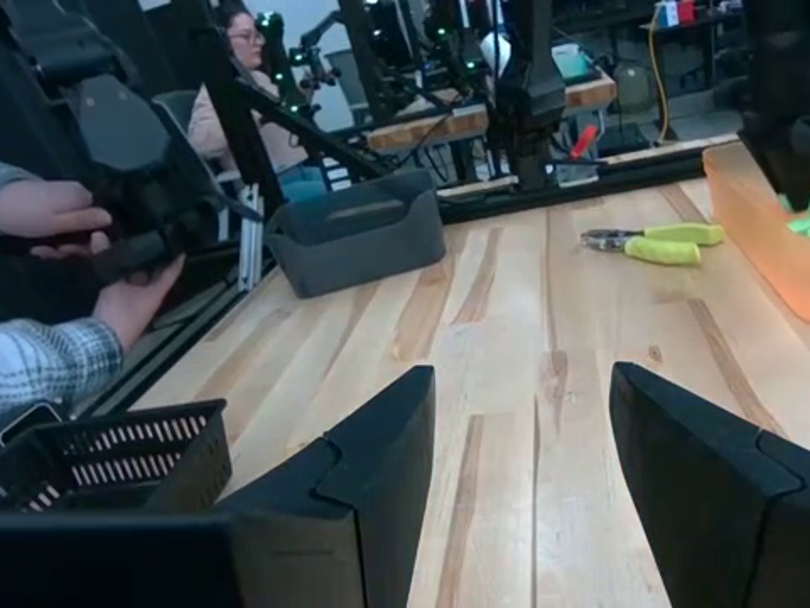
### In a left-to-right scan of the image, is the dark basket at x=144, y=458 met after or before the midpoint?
Before

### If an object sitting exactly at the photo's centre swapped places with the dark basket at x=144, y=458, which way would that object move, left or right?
Left

